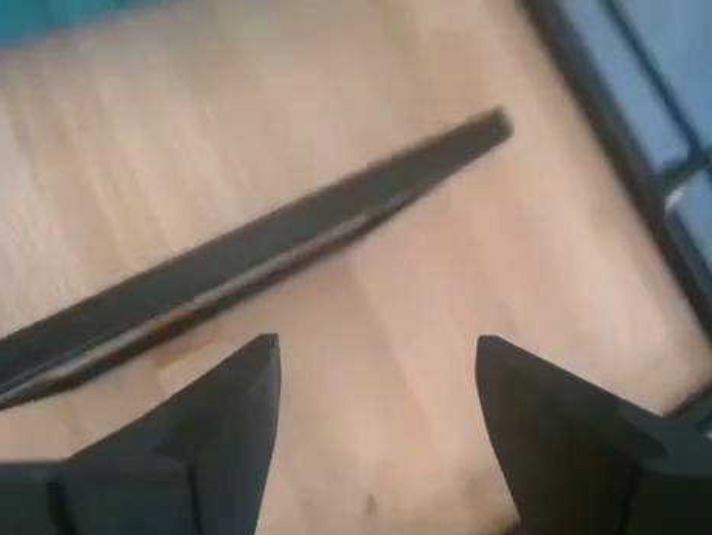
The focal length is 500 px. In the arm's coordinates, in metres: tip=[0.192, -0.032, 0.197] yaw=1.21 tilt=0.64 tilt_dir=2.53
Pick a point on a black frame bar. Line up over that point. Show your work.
Black frame bar: pixel (190, 286)
Spot straight below the gripper: (292, 390)
Error right in the image ≈ -0.048 m
Error up in the image ≈ 0.025 m
Image right, in the arm's axes = (cos(yaw), sin(yaw)) = (cos(1.21), sin(1.21)) = (0.353, 0.936)
Image up, in the arm's axes = (-sin(yaw), cos(yaw)) = (-0.936, 0.353)
Move = error right × image right + error up × image up = -0.048 × (0.353, 0.936) + 0.025 × (-0.936, 0.353) = (-0.040, -0.036) m
New position = tip + move = (0.192, -0.032) + (-0.040, -0.036) = (0.152, -0.068) m
Length of the move = √((-0.040)² + (-0.036)²) = 0.054 m
Lined up to begin with (within 0.02 m)? 0.054 ≥ 0.02, so no
